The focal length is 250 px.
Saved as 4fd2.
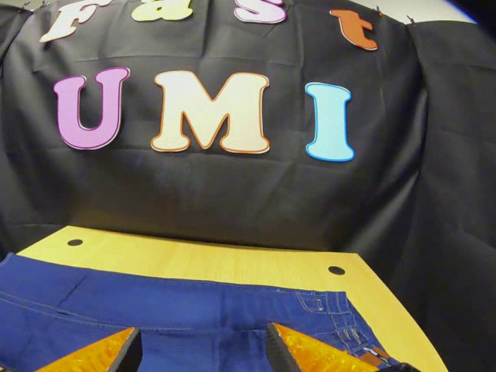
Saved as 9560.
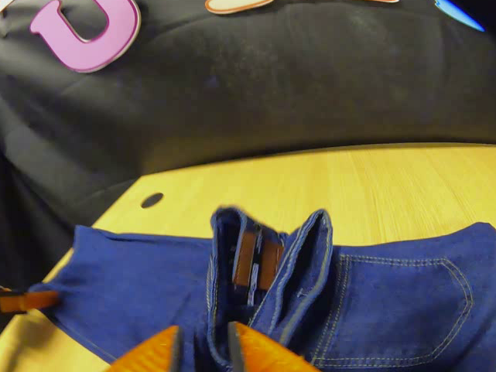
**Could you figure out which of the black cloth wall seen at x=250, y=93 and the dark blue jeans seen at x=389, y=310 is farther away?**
black cloth wall

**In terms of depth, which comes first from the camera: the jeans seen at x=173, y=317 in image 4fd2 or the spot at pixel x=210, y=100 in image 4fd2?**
jeans seen at x=173, y=317 in image 4fd2

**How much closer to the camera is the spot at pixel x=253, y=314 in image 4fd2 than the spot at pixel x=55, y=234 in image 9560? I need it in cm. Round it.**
36

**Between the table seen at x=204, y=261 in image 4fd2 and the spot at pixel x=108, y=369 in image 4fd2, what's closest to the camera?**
spot at pixel x=108, y=369 in image 4fd2

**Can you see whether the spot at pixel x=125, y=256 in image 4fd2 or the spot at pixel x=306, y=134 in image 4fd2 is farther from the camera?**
spot at pixel x=306, y=134 in image 4fd2

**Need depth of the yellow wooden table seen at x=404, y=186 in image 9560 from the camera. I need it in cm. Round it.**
30

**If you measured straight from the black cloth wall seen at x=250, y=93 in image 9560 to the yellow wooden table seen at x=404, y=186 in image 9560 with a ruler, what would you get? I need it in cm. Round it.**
30

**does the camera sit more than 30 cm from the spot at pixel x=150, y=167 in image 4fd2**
yep

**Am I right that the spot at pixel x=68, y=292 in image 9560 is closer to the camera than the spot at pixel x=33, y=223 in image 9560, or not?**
yep

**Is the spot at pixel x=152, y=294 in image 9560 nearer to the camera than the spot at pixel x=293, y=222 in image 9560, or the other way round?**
spot at pixel x=152, y=294 in image 9560

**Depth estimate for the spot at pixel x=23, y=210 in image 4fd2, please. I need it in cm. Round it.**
69

